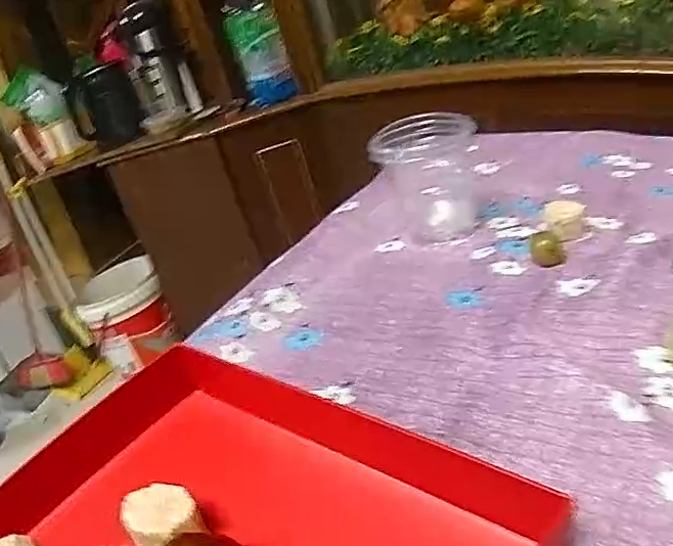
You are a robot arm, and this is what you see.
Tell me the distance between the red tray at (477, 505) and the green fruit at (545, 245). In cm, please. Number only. 22.0
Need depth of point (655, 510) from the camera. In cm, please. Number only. 20.9
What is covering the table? A purple cloth with white and blue flowers
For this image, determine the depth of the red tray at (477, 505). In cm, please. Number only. 22.5
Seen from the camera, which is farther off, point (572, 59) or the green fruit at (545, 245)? point (572, 59)
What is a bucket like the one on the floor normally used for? It is normally used for holding or carrying water and other materials.
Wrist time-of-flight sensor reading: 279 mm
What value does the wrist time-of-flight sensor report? 279 mm
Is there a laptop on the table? No, there is no laptop on the table.
